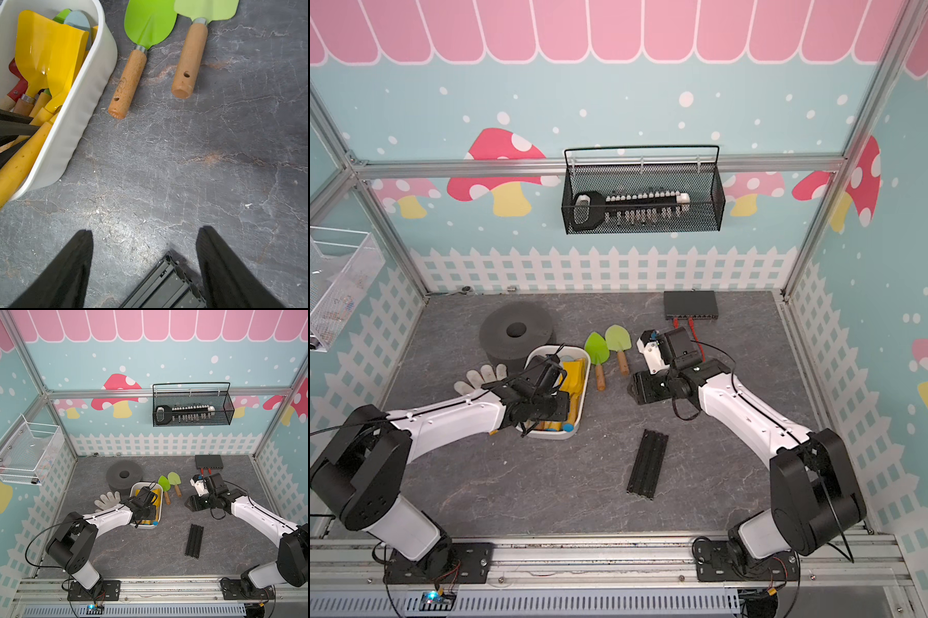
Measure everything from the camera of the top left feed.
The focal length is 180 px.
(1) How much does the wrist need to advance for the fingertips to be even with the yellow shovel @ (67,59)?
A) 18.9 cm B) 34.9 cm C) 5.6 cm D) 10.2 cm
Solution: A
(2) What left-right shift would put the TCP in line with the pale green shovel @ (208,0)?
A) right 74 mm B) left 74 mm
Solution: A
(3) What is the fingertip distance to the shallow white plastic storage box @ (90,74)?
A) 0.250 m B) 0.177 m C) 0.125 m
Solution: B
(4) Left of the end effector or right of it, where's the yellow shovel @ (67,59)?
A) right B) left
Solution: B
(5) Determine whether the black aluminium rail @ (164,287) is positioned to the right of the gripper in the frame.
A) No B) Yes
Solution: B
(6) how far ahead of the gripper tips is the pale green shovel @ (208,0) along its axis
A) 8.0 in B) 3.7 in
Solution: A
